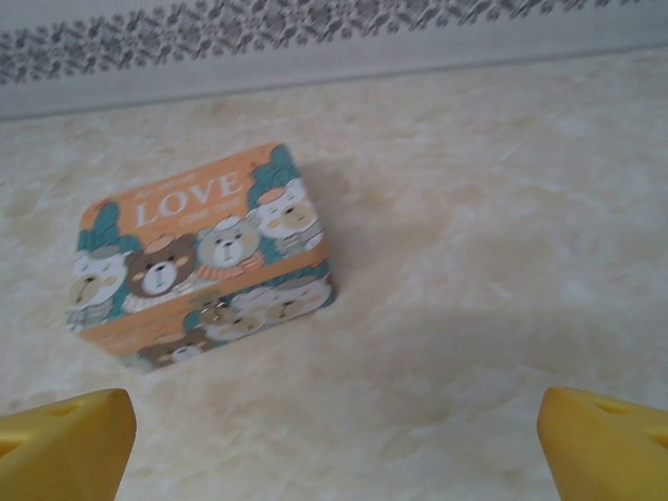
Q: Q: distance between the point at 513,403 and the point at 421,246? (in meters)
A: 0.138 meters
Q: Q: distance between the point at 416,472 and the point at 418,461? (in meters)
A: 0.006 meters
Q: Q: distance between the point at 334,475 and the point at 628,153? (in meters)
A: 0.367 meters
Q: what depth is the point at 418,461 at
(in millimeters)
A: 241 millimeters
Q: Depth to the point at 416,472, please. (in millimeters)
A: 237 millimeters
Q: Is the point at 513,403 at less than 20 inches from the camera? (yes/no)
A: yes
